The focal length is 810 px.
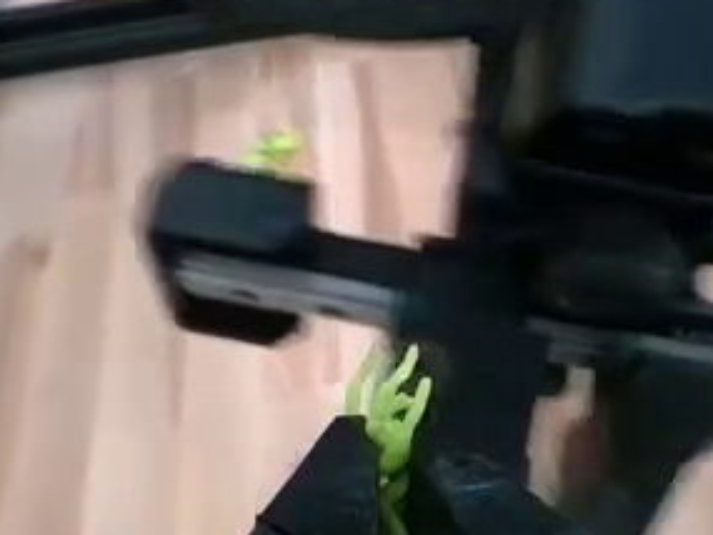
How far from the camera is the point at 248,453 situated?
0.396m

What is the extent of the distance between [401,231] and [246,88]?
19.0 cm

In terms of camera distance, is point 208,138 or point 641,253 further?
point 208,138

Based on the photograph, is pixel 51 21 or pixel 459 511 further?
pixel 51 21

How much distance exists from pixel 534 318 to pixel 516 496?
8.8 centimetres

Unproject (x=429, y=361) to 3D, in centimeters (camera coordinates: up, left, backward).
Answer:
(-1.8, -1.4, -15.3)

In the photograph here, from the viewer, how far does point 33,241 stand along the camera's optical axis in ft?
1.693

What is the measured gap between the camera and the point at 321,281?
173mm

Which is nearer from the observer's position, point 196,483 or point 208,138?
point 196,483

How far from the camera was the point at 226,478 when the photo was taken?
388 millimetres

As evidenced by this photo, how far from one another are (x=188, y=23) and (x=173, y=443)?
14.49 inches

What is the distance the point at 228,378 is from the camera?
16.84 inches

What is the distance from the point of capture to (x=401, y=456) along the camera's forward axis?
98mm

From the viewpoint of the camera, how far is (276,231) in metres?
0.157

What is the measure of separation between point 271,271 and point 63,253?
0.373 m

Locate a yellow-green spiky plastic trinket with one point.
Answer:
[389, 423]

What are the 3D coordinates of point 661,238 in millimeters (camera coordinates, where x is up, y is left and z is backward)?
(5, -58, -156)

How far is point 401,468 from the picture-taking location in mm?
97
